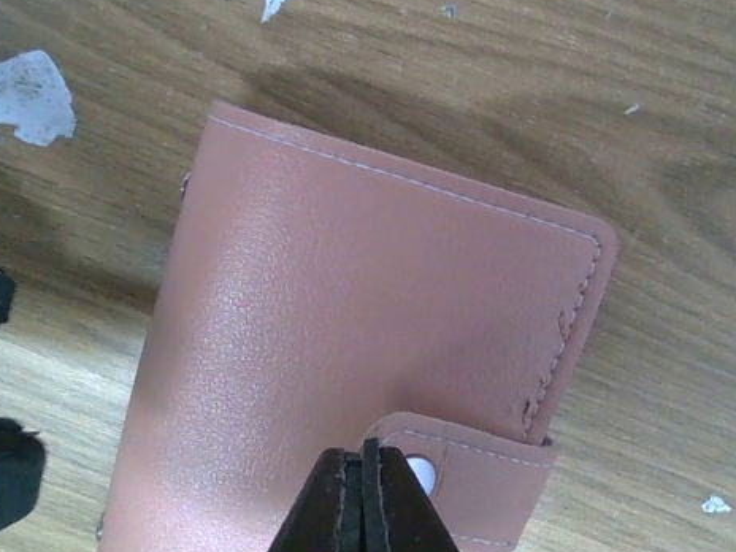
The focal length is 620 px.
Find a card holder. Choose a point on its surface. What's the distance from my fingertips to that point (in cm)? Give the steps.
Where the fingertips would meet: pixel (362, 484), depth ≈ 9.6 cm
Card holder: pixel (354, 292), depth ≈ 10.6 cm
Ahead = object depth - fingertip depth = 10.6 - 9.6 = 1.0 cm
Right of the fingertips ≈ -0.1 cm
Down from the fingertips ≈ -2.9 cm
Total distance = √(ahead² + right² + down²) = √(1.0² + (-0.1)² + (-2.9)²) = 3.1 cm
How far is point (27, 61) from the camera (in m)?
0.12
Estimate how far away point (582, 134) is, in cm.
11.9
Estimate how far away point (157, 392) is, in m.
0.12
